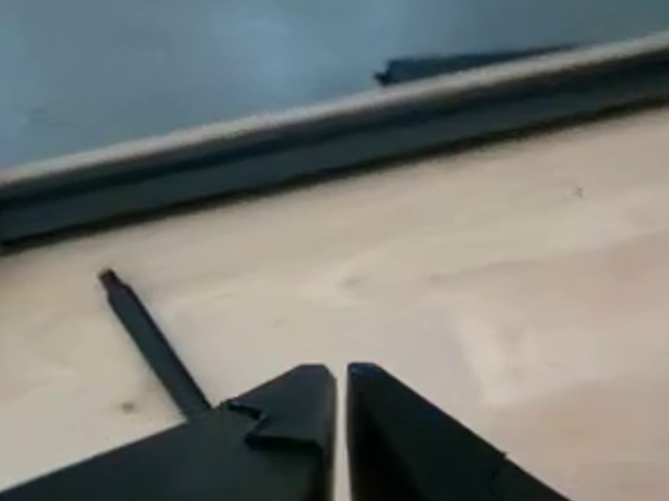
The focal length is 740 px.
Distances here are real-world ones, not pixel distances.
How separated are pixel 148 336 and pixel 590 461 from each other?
0.155 m

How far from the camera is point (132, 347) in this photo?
9.73 inches

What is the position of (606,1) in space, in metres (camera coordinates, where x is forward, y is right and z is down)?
(1.317, 0.455, -0.423)

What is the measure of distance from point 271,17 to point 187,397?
1.063m

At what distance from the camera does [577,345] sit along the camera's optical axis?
273mm

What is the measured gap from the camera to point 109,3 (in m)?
1.181

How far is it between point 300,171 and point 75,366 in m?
0.108

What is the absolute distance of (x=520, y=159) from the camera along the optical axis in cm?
30.4

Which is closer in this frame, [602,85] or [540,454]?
[540,454]

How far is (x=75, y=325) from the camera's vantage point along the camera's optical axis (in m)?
0.247

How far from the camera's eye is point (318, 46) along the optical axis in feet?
3.915

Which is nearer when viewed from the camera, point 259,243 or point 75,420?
point 75,420

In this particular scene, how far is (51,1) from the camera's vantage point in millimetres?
1168

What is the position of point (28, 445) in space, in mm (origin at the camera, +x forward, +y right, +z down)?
(228, -100, 64)

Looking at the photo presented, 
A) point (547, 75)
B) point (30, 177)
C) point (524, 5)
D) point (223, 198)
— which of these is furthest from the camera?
point (524, 5)

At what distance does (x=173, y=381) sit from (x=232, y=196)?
7.6 cm

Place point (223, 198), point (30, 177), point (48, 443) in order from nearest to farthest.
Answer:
point (48, 443) < point (30, 177) < point (223, 198)

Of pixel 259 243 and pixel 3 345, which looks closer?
pixel 3 345

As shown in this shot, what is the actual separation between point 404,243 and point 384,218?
12 mm

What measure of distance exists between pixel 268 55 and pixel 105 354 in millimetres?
991

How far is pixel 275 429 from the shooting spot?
79 mm

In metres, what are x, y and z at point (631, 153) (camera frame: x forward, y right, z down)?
(0.313, 0.118, -0.039)

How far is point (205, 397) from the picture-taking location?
0.802 ft
